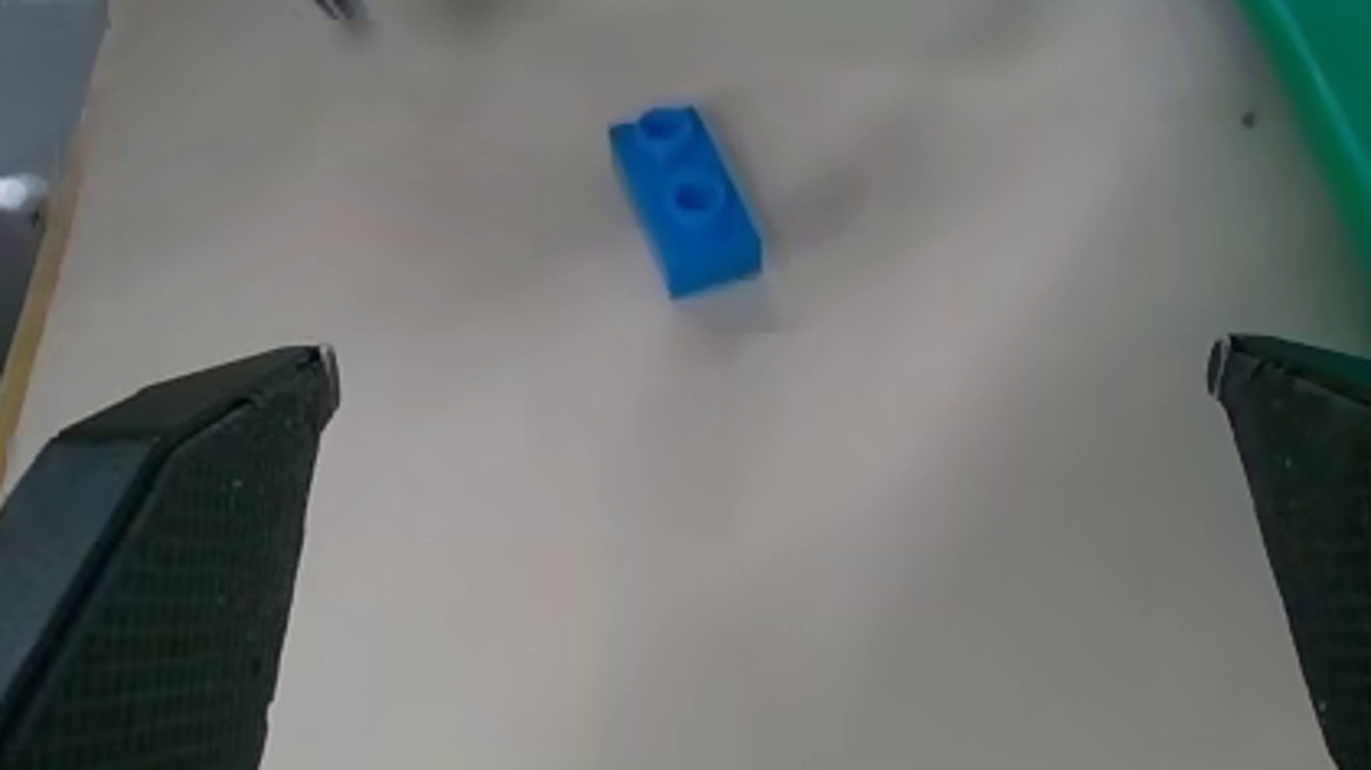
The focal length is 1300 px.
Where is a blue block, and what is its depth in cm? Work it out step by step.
Location: (690, 213)
Endpoints: (641, 218), (731, 180)
Size in the image = √((731 − 641)² + (218 − 180)²) = 98 px
Actual size ≈ 1.6 cm
Depth = focal length × actual size ÷ size in the image = 1300 × 1.6 ÷ 98 = 21.2 cm
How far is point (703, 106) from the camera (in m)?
0.244
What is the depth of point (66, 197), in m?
0.236
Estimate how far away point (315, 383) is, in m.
0.096
